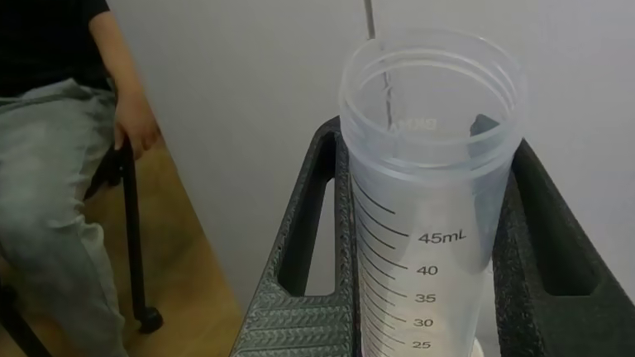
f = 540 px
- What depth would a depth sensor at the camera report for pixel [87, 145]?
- approximately 1.30 m
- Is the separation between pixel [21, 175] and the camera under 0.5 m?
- no
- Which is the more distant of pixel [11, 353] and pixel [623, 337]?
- pixel [11, 353]
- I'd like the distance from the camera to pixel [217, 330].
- approximately 1.55 m
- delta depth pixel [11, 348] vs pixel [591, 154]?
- approximately 1.28 m
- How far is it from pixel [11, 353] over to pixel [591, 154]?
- approximately 1.74 m
